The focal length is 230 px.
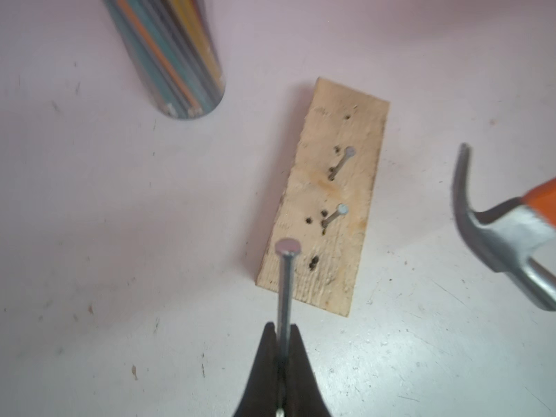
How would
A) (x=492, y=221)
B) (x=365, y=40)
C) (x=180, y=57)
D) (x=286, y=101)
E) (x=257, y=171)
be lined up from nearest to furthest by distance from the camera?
1. (x=492, y=221)
2. (x=180, y=57)
3. (x=257, y=171)
4. (x=286, y=101)
5. (x=365, y=40)

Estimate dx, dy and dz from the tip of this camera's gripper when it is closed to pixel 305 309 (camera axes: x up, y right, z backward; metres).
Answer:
(-0.040, 0.027, -0.126)

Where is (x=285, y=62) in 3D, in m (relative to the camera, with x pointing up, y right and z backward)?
(0.170, 0.009, -0.286)

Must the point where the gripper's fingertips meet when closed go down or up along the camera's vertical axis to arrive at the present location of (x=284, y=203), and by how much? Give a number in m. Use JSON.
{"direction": "up", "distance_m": 0.053}

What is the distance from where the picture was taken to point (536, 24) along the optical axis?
0.349 meters

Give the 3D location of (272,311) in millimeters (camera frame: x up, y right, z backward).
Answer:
(-90, -5, -219)

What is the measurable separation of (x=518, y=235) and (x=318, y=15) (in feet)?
1.050

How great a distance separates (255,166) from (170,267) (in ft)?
0.411

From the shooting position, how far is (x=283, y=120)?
0.267 meters

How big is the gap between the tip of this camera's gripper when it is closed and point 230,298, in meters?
0.133

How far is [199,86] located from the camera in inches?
8.67

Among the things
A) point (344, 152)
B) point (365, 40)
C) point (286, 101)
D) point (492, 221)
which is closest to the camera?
point (492, 221)

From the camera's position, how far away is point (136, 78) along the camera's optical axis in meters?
0.260

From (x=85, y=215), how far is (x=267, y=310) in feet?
0.630

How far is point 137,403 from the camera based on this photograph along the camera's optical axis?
19.2 cm

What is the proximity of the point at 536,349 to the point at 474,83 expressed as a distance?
298 millimetres

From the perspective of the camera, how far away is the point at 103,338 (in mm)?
200

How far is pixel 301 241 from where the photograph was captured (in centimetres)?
19.7

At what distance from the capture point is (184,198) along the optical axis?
0.770ft

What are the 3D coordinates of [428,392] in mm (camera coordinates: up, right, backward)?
(-158, 138, -217)

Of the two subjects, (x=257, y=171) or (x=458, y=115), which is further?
(x=458, y=115)

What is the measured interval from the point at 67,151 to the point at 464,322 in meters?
0.429

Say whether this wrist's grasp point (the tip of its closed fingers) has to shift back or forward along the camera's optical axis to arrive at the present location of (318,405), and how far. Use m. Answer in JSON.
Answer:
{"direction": "back", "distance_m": 0.037}

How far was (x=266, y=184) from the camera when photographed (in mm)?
247

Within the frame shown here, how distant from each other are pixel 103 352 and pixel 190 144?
193 millimetres

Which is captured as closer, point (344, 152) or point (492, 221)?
point (492, 221)
